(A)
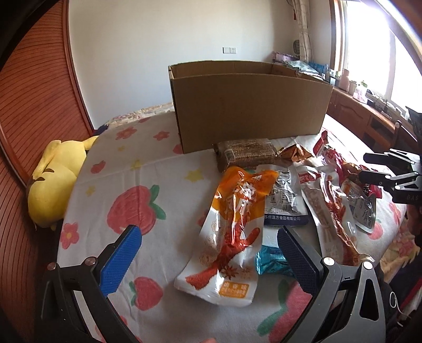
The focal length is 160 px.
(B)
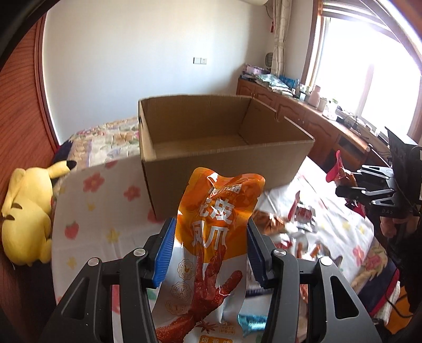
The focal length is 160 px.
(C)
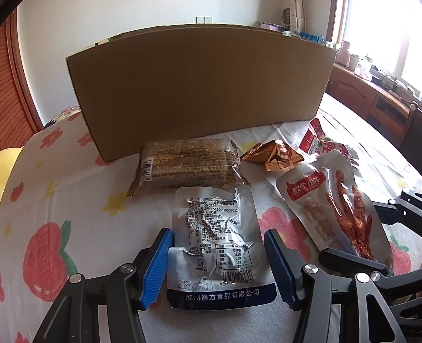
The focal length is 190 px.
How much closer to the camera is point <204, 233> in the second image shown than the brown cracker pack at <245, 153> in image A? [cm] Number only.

10.8

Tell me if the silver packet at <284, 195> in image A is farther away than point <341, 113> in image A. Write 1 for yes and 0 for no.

0

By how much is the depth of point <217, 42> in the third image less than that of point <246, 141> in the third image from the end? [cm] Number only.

10.1

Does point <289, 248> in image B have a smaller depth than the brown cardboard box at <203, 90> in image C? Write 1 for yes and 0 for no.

0

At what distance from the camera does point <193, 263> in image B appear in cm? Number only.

10.1

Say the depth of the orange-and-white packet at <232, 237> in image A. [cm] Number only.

13.7

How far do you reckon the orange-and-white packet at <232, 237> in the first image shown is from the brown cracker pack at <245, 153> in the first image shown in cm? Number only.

12.0

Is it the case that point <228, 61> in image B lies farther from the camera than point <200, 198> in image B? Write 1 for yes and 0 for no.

1

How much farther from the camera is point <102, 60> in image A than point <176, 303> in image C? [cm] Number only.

105.8

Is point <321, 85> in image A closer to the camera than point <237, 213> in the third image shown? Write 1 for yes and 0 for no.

0

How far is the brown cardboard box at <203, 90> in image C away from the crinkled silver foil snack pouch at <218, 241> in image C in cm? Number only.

13.2

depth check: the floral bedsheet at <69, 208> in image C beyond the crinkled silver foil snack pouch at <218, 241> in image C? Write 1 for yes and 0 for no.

1

